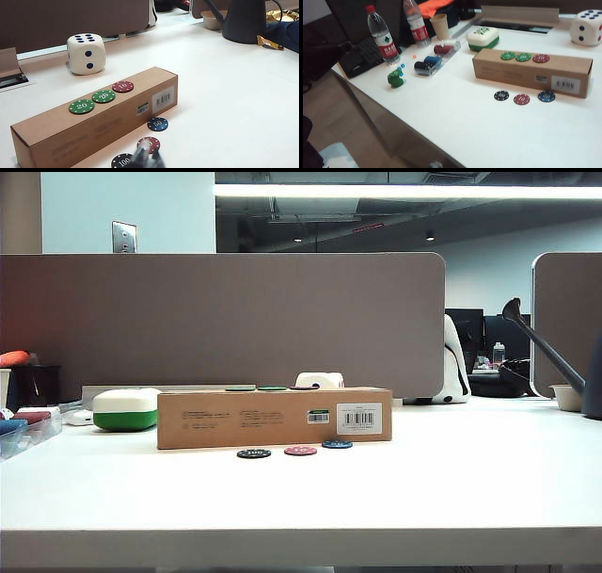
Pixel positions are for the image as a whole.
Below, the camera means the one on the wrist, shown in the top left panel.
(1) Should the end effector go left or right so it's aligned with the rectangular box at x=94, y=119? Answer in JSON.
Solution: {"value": "left"}
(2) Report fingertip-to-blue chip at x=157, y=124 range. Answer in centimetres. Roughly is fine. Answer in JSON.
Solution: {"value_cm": 44}
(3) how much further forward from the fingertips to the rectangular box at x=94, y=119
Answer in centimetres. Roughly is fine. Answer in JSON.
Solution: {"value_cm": 26}
